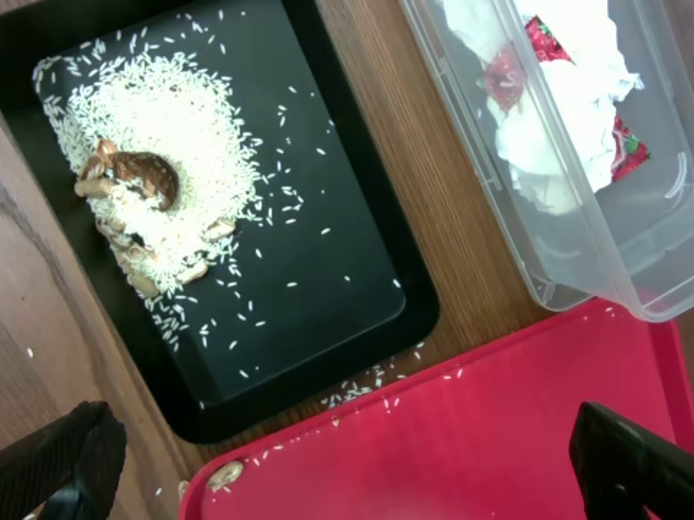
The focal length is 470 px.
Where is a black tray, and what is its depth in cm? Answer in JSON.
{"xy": [341, 324], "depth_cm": 34.0}
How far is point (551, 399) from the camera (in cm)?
37.9
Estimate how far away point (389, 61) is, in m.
0.33
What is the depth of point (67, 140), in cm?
29.4
